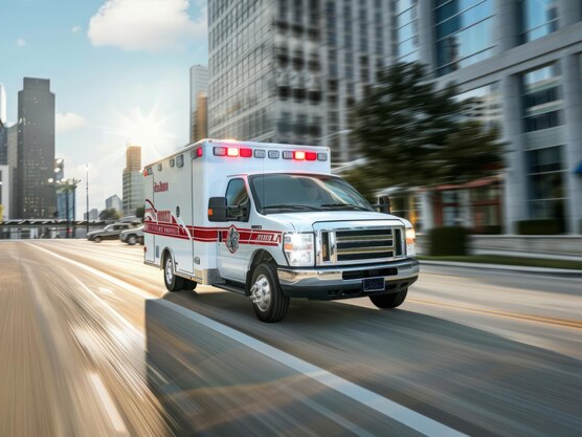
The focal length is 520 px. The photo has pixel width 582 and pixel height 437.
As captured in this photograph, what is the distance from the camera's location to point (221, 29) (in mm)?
72588

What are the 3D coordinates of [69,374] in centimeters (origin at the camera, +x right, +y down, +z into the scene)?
(-197, 139, 463)

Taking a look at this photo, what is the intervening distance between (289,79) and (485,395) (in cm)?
5812

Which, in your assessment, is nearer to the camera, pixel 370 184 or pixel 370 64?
pixel 370 184

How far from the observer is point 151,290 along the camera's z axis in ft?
34.0

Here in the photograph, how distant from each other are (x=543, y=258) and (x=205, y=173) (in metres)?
14.7

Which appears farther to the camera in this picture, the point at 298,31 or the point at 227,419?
the point at 298,31

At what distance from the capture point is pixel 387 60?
65.8 m

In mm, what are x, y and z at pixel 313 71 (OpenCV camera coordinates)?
(2716, -17628, 62050)

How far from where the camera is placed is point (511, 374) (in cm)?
426

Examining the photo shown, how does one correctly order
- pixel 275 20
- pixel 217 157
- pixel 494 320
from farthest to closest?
pixel 275 20 > pixel 217 157 > pixel 494 320

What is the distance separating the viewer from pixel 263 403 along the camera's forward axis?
3.72m

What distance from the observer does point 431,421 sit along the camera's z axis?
3283 millimetres

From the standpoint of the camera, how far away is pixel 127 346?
5.61 metres

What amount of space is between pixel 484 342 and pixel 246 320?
304 centimetres

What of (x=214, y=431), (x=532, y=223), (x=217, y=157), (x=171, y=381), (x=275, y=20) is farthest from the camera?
(x=275, y=20)

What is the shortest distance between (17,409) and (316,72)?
61.7 meters

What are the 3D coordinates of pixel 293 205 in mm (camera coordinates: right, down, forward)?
(38, -176, 7239)

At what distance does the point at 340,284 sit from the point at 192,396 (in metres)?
2.67

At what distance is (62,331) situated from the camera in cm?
658

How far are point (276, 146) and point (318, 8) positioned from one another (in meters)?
59.7

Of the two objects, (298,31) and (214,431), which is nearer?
(214,431)

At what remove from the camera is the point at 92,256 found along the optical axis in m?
24.1
